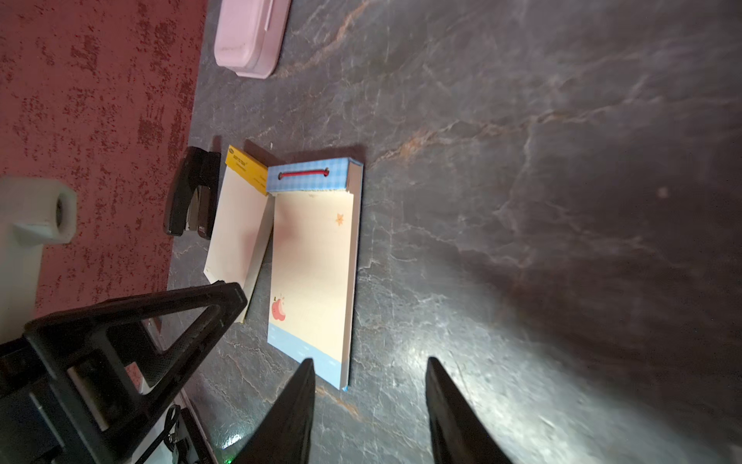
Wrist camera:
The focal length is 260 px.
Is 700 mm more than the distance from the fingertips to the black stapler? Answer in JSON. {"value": true}
